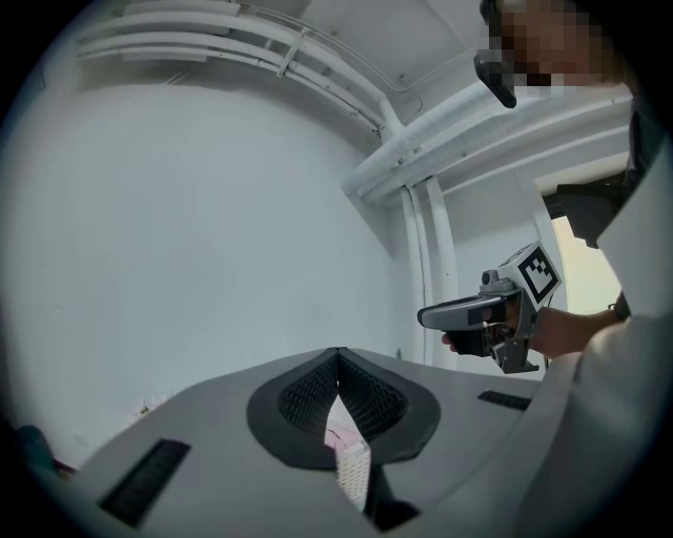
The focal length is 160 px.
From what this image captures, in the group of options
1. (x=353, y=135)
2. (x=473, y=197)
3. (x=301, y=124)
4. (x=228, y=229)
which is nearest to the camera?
(x=228, y=229)

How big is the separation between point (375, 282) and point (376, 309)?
0.659 feet

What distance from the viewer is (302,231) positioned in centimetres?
86.7

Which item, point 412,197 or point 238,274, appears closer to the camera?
point 238,274

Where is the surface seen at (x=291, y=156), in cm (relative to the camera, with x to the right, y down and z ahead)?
(-29.7, -75.6, 89.7)

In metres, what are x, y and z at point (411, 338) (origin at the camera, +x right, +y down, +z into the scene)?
(0.580, 0.535, 1.108)

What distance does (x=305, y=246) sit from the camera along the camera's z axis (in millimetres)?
864

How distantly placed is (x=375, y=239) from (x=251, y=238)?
898mm

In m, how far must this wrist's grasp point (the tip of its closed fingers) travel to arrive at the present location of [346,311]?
0.87

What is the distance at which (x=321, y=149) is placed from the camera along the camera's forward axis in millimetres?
1056

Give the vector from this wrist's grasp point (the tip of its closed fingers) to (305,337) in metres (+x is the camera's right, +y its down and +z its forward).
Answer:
(-0.170, 0.298, 0.666)

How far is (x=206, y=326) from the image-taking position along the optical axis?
530 millimetres

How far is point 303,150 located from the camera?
95.4cm

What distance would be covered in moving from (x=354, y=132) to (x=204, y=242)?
173.7 cm

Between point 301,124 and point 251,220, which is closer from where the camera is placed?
point 251,220

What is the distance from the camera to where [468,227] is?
0.85 meters

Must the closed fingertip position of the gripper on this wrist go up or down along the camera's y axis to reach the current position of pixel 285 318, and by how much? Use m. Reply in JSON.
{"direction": "down", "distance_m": 0.186}

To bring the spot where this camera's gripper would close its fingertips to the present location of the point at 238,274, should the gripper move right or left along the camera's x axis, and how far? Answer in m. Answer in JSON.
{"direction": "left", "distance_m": 0.449}

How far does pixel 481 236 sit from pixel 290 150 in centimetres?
135.6

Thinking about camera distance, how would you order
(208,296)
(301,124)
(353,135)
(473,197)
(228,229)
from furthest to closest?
(353,135) > (301,124) > (473,197) > (228,229) > (208,296)

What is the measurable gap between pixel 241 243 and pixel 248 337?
434 mm

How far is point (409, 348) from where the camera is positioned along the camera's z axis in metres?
1.11

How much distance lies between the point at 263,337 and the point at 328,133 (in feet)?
5.25

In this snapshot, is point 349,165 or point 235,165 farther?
point 349,165

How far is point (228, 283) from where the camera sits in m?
0.61

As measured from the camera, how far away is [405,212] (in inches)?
40.69

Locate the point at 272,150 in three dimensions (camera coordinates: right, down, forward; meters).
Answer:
(-0.403, -0.754, 0.823)
